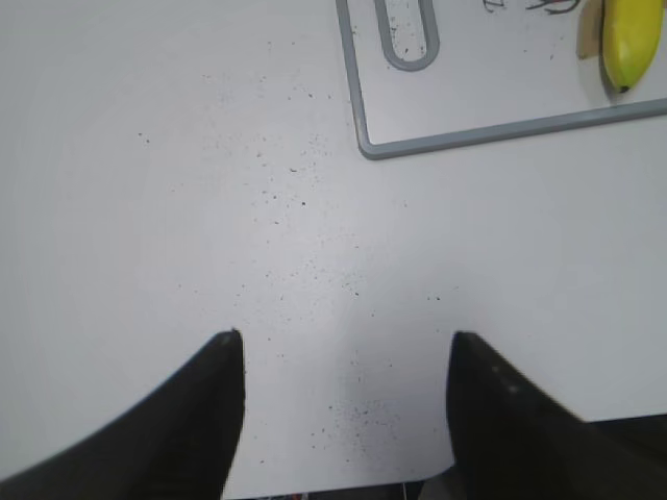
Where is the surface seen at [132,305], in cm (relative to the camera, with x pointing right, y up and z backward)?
(-14.1, -4.9, -35.6)

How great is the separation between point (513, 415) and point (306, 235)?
275mm

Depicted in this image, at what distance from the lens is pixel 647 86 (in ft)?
1.149

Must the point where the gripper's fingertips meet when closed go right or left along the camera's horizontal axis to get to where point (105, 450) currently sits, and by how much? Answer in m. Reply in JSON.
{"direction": "left", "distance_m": 0.034}

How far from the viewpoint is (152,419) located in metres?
0.079

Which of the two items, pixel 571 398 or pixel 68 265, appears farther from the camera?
pixel 68 265

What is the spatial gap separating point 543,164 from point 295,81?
0.603 ft

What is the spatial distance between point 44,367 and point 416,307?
25.8cm

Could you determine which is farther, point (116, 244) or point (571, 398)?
point (116, 244)

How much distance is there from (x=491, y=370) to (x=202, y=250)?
0.946 feet

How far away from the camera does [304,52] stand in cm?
37.4

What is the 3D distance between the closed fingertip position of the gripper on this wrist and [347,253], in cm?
23.4

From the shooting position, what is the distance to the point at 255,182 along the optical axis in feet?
1.192

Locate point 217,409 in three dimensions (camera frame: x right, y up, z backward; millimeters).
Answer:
(-24, -34, -101)

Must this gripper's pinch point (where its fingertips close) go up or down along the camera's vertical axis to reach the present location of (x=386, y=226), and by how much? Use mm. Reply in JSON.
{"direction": "up", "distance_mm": 38}

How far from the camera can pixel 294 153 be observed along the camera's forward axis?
0.365m

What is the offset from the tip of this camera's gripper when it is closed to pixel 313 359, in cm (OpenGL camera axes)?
(-1.8, -5.2, -22.4)

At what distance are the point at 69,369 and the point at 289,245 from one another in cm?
17.2

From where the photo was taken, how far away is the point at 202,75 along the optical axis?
1.233ft

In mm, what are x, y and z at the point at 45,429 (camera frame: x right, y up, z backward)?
(-197, -132, -348)

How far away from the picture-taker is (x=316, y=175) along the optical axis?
0.361 m

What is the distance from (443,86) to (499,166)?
2.67 inches

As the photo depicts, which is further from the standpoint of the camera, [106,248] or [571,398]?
[106,248]

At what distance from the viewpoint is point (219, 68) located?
0.376 meters

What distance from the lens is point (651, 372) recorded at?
1.086 ft
